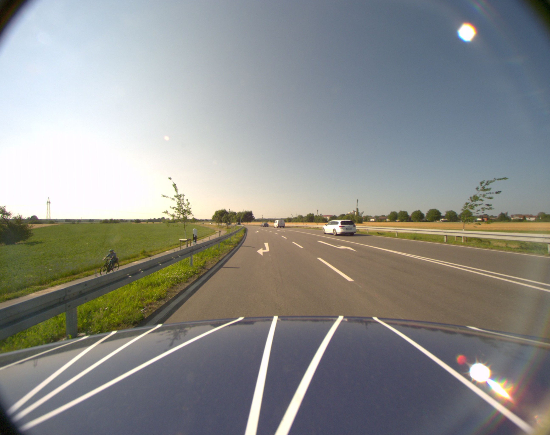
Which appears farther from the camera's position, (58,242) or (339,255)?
(58,242)

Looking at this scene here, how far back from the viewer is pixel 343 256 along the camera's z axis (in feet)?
28.2

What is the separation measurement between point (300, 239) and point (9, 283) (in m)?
18.5

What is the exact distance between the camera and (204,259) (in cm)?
863

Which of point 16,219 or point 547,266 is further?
point 16,219

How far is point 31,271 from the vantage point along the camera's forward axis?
517 inches

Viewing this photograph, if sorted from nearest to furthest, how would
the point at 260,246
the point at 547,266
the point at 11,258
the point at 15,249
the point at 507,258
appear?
the point at 547,266
the point at 507,258
the point at 260,246
the point at 11,258
the point at 15,249

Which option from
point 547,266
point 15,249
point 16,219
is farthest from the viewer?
point 16,219

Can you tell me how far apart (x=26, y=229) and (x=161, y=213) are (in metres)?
41.6

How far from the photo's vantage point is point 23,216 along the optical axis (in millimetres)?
34245

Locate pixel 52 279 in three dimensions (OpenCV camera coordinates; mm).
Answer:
(-14033, 3753, 12124)

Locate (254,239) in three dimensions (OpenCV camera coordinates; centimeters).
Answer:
(-194, 178, 1724)

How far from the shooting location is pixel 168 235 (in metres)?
47.1

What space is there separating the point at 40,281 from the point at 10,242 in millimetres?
36921

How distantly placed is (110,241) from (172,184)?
106 feet

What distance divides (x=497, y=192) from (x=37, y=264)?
35.7 meters

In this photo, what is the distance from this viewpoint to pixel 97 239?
124 ft

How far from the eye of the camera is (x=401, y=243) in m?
12.4

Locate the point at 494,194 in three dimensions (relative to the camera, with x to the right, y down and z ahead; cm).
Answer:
(1507, -174, 1330)

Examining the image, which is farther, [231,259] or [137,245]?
[137,245]

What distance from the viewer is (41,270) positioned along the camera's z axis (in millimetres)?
13921

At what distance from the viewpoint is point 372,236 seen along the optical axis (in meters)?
16.8

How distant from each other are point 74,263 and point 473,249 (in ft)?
90.7
